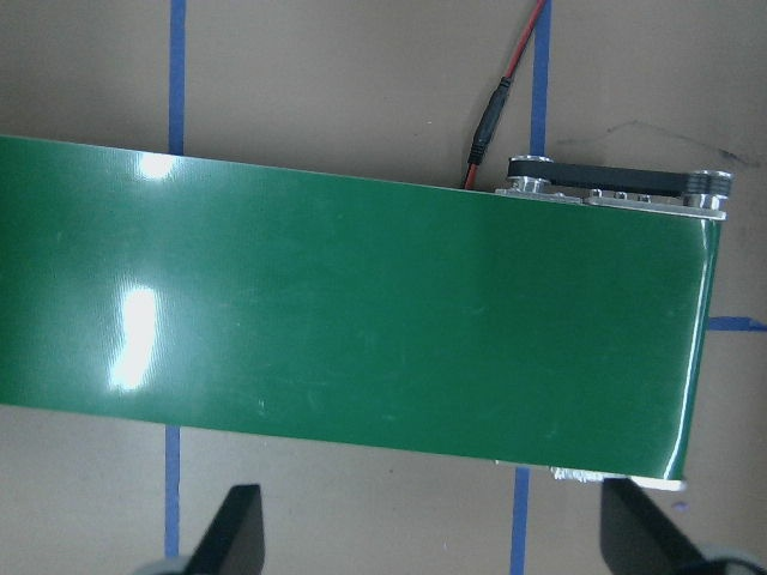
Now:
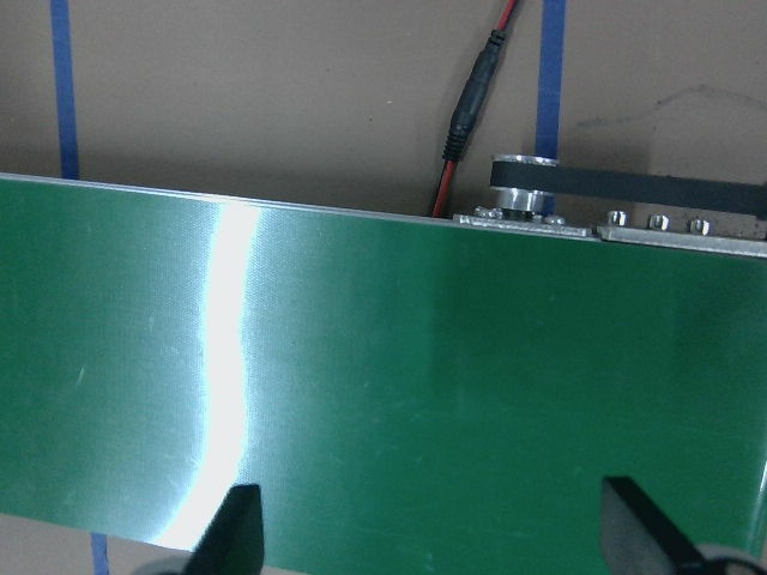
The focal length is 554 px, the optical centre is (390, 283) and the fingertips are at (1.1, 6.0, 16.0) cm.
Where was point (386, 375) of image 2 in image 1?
[444, 294]
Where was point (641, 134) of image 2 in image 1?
[598, 150]
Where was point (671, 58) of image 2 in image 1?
[615, 103]
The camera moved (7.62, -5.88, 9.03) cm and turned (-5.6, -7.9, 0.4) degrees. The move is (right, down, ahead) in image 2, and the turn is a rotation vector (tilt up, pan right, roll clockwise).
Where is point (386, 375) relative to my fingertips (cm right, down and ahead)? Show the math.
Same point in image 1: (444, 294)
Lens distortion: small
With the camera's turn undone = (444, 294) rotated by (5.6, 7.9, -0.4) degrees = (523, 239)
Shift in x = 523 − 386 = 137 px
Pixels from centre = 523 − 390 = 133 px
Depth = (focal length × move right − pixels from centre × move ahead) ÷ shift = (554 × 7.62 − 133 × 9.03) ÷ 137 = (4221.48 − 1200.99) ÷ 137 = 3020.49 ÷ 137 = 22.0 cm
Right of the camera = (x − centre x) × depth ÷ focal length = (386 − 390) × 22.0 ÷ 554 = -0.2 cm
Down from the camera = (y − centre y) × depth ÷ focal length = (375 − 283) × 22.0 ÷ 554 = 3.7 cm
Offset = (right, down, depth) − fingertips = (-0.2, 3.7, 22.0) − (1.1, 6.0, 16.0) = (-1.3, -2.3, 6.0) cm
Would the fingertips close on that exact spot? no
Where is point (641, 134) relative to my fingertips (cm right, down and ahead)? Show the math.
Same point in image 1: (598, 150)
Lens distortion: small
With the camera's turn undone = (598, 150) rotated by (5.6, 7.9, -0.4) degrees = (697, 78)
Shift in x = 697 − 641 = 56 px
Pixels from centre = 697 − 390 = 307 px
Depth = (focal length × move right − pixels from centre × move ahead) ÷ shift = (554 × 7.62 − 307 × 9.03) ÷ 56 = (4221.48 − 2772.21) ÷ 56 = 1449.27 ÷ 56 = 25.9 cm
Right of the camera = (x − centre x) × depth ÷ focal length = (641 − 390) × 25.9 ÷ 554 = 11.7 cm
Down from the camera = (y − centre y) × depth ÷ focal length = (134 − 283) × 25.9 ÷ 554 = -7.0 cm
Offset = (right, down, depth) − fingertips = (11.7, -7.0, 25.9) − (1.1, 6.0, 16.0) = (10.6, -13.0, 9.9) cm
Would the fingertips close on that exact spot? no
